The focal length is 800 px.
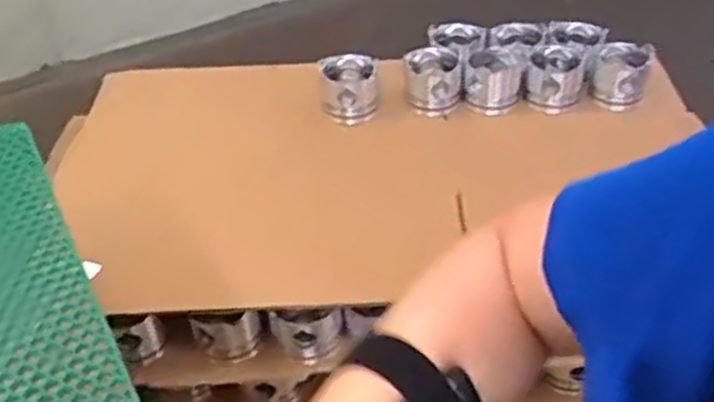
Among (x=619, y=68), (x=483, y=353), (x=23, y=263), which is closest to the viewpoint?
(x=483, y=353)

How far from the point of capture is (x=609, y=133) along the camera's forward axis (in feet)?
4.21

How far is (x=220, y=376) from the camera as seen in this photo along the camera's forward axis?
100.9 centimetres

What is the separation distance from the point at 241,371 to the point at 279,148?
447mm

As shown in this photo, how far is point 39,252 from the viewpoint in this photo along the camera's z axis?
0.61 meters

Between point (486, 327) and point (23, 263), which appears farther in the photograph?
point (23, 263)

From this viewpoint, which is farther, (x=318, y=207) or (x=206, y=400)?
(x=318, y=207)

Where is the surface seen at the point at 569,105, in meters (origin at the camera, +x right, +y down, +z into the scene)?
(0.340, -0.153, 1.260)

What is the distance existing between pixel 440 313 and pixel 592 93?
944mm

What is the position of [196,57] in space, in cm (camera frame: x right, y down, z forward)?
(-44.7, -40.0, 225.5)

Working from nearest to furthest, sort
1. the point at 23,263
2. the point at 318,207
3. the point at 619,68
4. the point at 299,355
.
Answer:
the point at 23,263 < the point at 299,355 < the point at 619,68 < the point at 318,207

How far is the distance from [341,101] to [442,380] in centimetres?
94.6

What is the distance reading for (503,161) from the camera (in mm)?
1333

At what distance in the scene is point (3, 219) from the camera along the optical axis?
0.64m

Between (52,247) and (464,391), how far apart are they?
372mm

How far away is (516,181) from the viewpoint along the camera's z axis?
1.34 metres

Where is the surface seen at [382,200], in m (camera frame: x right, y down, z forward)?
(0.044, -0.001, 1.391)

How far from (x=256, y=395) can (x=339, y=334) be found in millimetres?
153

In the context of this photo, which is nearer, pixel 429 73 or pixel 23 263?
pixel 23 263

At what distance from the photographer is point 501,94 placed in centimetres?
126.6

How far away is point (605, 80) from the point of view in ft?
4.12

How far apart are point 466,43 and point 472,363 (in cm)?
104.5

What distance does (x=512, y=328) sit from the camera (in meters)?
0.39
